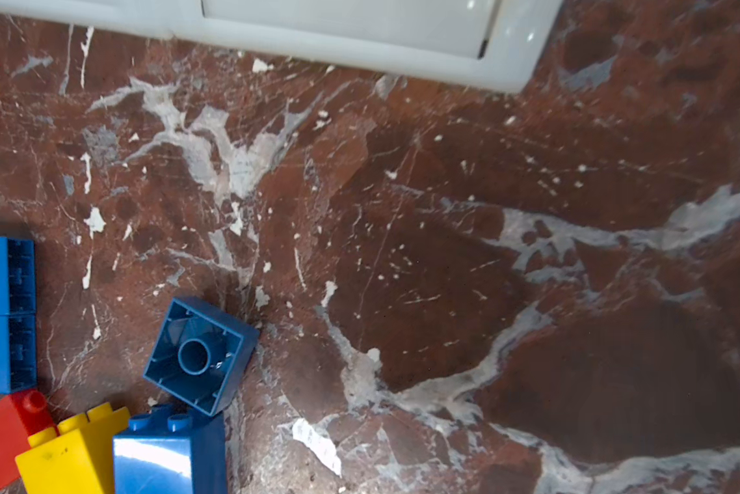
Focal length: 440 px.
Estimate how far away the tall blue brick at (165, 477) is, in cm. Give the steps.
True span ≈ 4.2 cm
Edge pixels: (114, 479), (226, 475)
Span in pixels = √((226 − 114)² + (479 − 475)²) = 112 px
Distance from the camera = focal length × true span ÷ span in pixels = 440 × 4.2 ÷ 112 = 16.5 cm
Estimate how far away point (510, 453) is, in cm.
16.8
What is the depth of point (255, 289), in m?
0.184
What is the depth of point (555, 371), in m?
0.163
